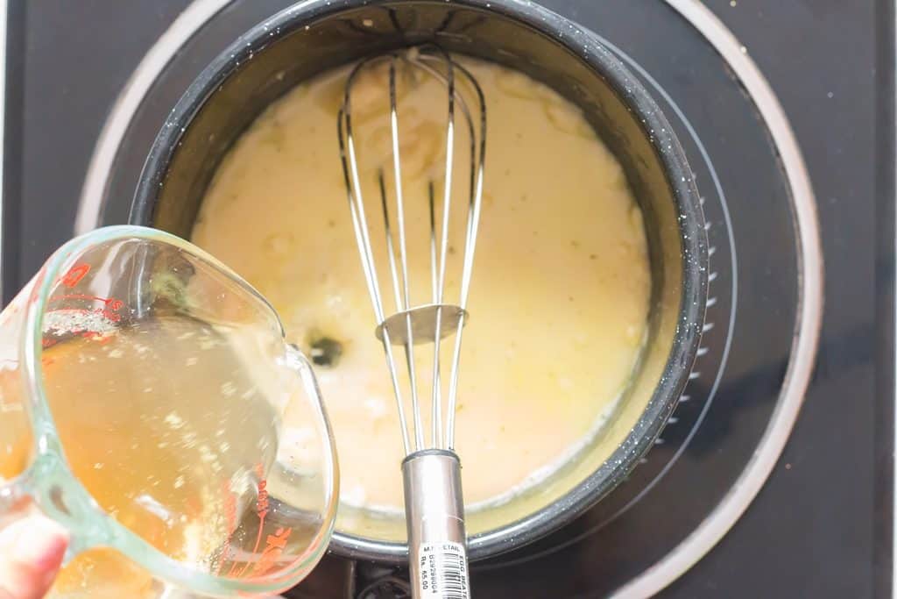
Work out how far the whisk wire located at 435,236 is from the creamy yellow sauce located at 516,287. 3.5 centimeters
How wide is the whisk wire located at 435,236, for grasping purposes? 4.2 centimeters
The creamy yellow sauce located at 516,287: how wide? 16.8 centimeters
